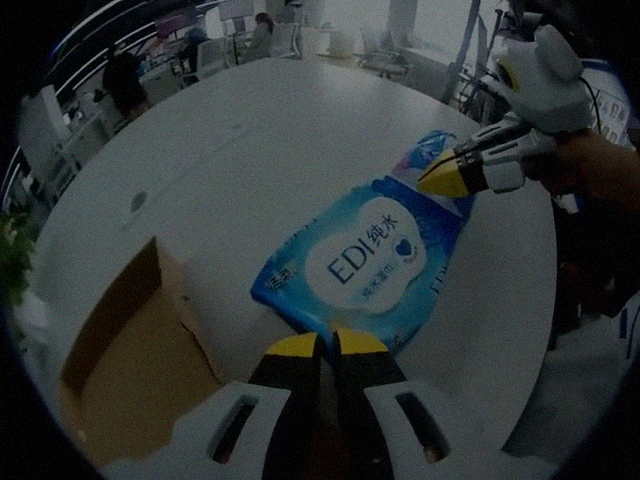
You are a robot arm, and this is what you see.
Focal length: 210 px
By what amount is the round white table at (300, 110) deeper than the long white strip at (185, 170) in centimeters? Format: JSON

{"estimate_cm": 8.6}

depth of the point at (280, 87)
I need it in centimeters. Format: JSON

{"estimate_cm": 42.0}

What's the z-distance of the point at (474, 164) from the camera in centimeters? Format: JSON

{"estimate_cm": 12.2}

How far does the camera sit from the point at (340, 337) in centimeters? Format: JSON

{"estimate_cm": 9.7}

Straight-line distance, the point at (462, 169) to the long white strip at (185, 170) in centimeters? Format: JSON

{"estimate_cm": 34.9}

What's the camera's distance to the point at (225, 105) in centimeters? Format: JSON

{"estimate_cm": 37.6}

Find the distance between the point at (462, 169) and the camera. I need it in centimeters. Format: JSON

{"estimate_cm": 13.1}

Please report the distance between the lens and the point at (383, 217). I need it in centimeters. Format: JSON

{"estimate_cm": 17.3}

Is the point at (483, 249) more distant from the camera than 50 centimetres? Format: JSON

{"estimate": false}

